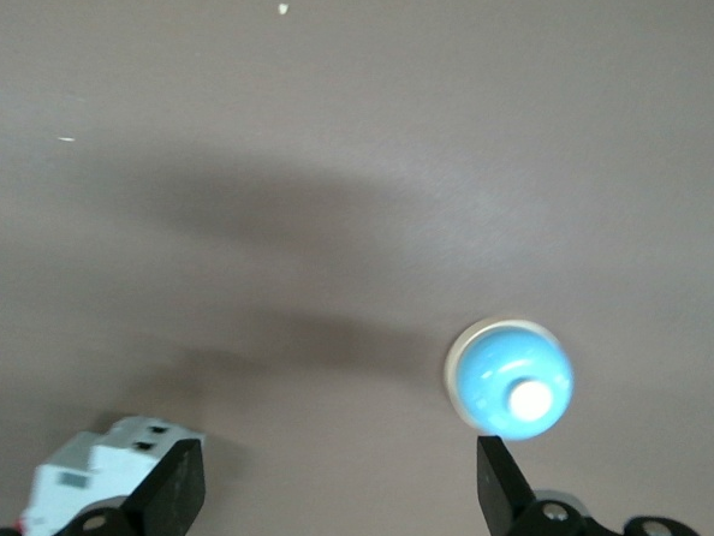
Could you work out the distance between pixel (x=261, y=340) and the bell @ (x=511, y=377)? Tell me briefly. The distance separating pixel (x=261, y=340) and the bell @ (x=511, y=377) is roughly 5.2 in.
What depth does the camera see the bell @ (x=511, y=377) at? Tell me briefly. The camera is separated from the bell @ (x=511, y=377) by 8.7 in.
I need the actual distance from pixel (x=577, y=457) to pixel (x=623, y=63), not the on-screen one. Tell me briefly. The vector from pixel (x=577, y=457) to pixel (x=623, y=63) has a length of 8.6 in.
